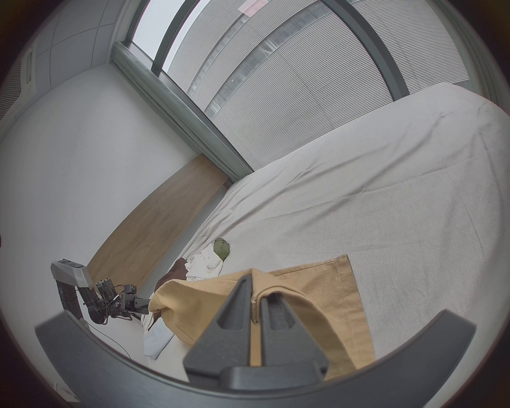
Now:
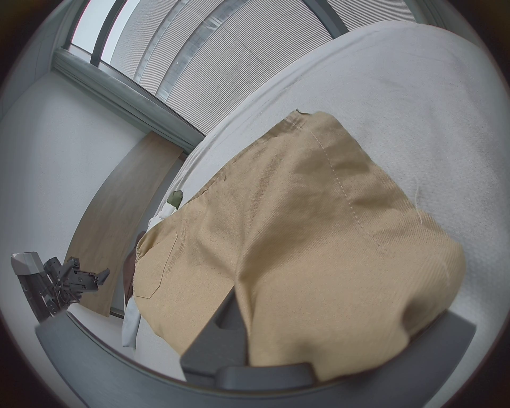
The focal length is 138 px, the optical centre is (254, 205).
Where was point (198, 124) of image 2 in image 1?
[245, 154]
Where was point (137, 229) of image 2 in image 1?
[173, 246]
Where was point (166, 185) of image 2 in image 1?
[208, 210]
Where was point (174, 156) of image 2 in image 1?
[219, 182]
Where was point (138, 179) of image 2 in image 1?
[182, 199]
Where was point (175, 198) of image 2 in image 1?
[223, 252]
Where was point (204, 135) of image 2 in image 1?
[250, 170]
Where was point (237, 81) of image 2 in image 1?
[292, 126]
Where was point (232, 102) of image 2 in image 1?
[284, 146]
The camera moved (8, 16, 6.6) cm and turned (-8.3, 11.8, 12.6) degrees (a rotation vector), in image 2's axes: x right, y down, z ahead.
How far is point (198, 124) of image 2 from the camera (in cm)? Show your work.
Same point in image 1: (245, 154)
Lens distortion: too large to triangulate
Depth ≈ 111.2 cm
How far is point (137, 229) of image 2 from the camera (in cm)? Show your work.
Same point in image 1: (173, 246)
Lens distortion: too large to triangulate
Depth ≈ 78.0 cm
